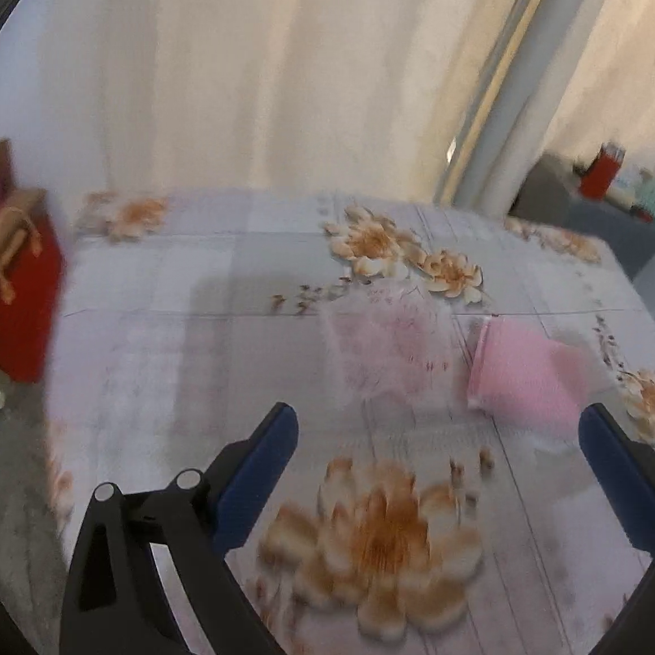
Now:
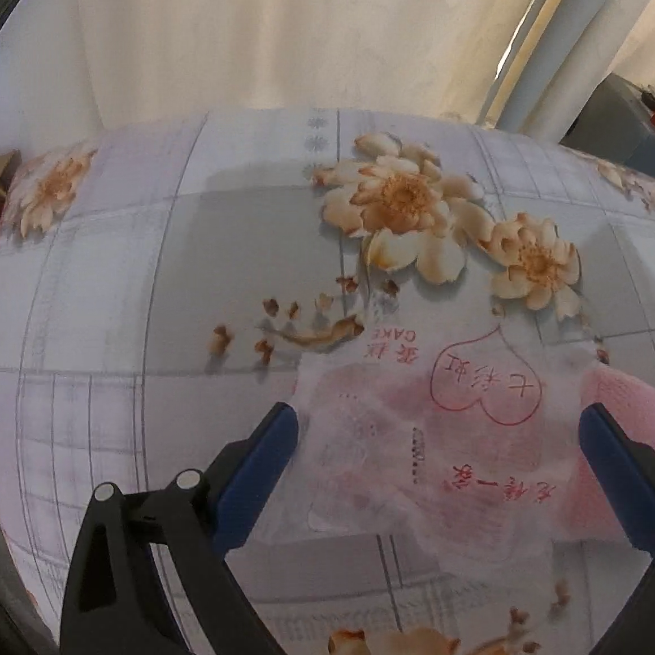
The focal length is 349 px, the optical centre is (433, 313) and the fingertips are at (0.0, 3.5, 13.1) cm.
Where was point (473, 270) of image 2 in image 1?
[414, 277]
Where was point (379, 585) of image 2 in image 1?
[361, 428]
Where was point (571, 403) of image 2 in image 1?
[471, 338]
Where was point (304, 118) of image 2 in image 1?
[315, 197]
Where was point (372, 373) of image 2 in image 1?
[355, 312]
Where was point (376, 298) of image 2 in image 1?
[360, 286]
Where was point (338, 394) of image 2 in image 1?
[342, 324]
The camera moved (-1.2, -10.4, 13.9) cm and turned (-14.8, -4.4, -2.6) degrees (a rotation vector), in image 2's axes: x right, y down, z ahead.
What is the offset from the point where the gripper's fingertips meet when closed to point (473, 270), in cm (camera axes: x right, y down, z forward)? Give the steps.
In image 1: (414, 277)
Lens distortion: small
Without the rotation = (414, 277) rotated by (14.8, 4.4, 2.6) degrees = (445, 181)
Shift in y = 181 − 270 = -89 px
Pixels from centre = 181 − 313 = -132 px
Depth = (focal length × move down − pixels from centre × move ahead) / shift = (349 × (-10.4) − (-132) × 13.9) / (-89) = (-3629.6 − (-1834.8)) / (-89) = -1794.8 / (-89) = 20.2 cm
Right of the camera = (x − centre x) × depth / focal length = (473 − 433) × 20.2 / 349 = 2.3 cm
Down from the camera = (y − centre y) × depth / focal length = (270 − 313) × 20.2 / 349 = -2.5 cm
Offset = (right, down, depth) − fingertips = (2.3, -2.5, 20.2) − (0.0, 3.5, 13.1) = (2.3, -6.0, 7.1) cm
Between the fingers? no
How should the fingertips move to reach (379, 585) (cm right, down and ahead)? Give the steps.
In image 1: (361, 428)
Lens distortion: too large to triangulate
Depth ≈ 12.1 cm
Right of the camera ≈ -2.5 cm
Down from the camera ≈ 12.3 cm
Offset = (right, down, depth) − fingertips = (-2.5, 12.3, 12.1) − (0.0, 3.5, 13.1) = (-2.5, 8.8, -1.0) cm
Between the fingers? no
